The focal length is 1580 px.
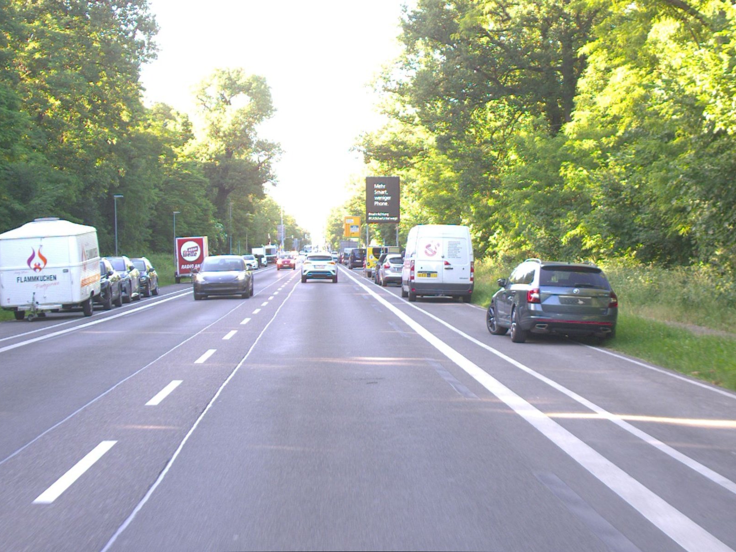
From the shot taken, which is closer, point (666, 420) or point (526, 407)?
point (666, 420)

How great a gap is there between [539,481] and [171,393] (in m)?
7.08

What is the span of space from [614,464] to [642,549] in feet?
10.7

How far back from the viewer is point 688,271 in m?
44.3

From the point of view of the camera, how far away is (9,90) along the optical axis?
7120 cm

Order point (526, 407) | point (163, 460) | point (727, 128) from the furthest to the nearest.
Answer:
1. point (727, 128)
2. point (526, 407)
3. point (163, 460)

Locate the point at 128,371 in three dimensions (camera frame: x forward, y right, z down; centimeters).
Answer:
(1987, -303, 121)

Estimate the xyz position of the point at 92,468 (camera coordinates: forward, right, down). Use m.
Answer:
(10.94, -1.91, 1.33)

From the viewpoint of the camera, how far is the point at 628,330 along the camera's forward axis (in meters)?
27.0

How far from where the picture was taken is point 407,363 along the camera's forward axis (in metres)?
21.3

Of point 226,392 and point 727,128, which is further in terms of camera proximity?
point 727,128

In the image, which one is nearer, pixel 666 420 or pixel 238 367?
pixel 666 420

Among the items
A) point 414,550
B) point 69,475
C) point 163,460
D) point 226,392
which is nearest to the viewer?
point 414,550

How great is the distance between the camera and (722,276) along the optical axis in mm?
40398

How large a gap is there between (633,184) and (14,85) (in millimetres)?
33279

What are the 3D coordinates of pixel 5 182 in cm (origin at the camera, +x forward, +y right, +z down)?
(7042, -1625, -417)

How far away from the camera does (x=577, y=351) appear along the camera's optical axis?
24.7 m

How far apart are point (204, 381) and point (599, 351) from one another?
341 inches

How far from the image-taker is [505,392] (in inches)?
675

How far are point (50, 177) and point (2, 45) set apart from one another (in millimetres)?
7693

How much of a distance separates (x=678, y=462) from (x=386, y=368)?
8959 mm

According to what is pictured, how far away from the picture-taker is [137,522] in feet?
28.7

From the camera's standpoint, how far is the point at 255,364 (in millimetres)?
20628
